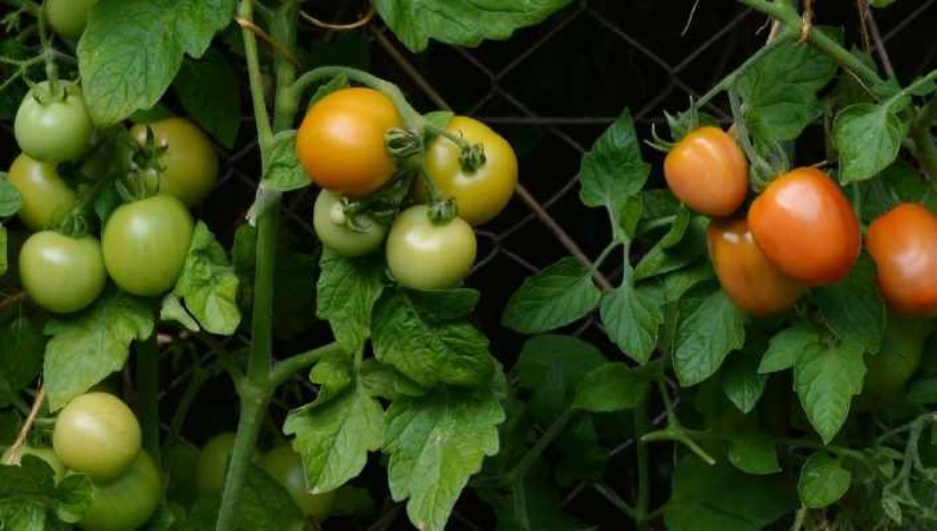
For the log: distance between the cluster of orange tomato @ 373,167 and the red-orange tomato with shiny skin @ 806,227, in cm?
22
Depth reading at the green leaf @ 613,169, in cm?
137
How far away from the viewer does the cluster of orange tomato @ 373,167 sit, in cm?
117
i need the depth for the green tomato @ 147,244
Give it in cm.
127
